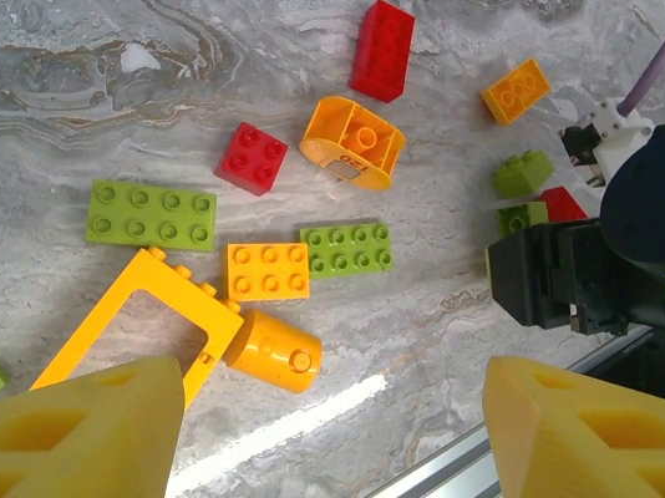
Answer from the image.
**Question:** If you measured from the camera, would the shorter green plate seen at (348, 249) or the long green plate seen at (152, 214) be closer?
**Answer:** The long green plate

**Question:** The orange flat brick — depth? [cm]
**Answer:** About 27.6 centimetres

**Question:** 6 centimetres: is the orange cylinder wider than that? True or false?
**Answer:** False

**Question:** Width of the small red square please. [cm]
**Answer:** About 3.3 centimetres

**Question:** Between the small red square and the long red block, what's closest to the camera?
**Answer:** The small red square

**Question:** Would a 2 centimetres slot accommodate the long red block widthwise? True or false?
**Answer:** False

